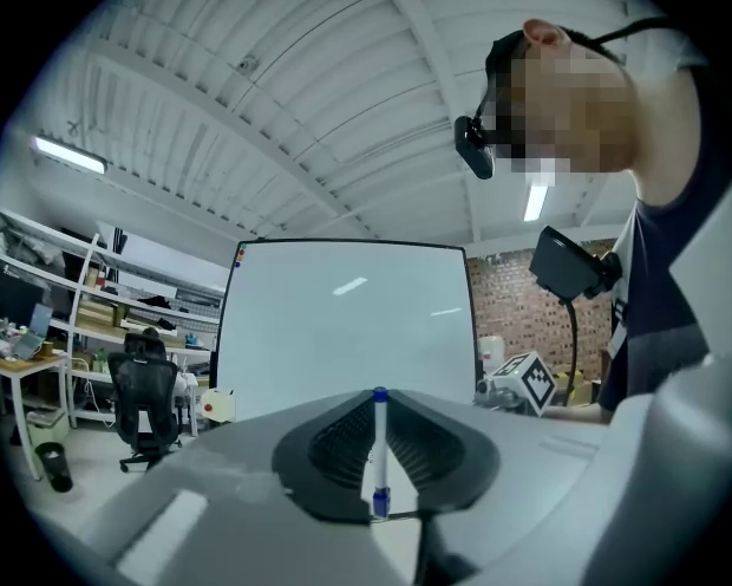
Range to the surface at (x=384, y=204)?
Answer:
2.05 m
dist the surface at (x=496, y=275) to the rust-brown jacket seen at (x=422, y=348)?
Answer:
I can't answer that: there isn't a rust-brown jacket in the photo.
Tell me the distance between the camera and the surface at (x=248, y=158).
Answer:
1.33 m
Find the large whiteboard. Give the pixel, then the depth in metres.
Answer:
(x=346, y=317), 0.72 m
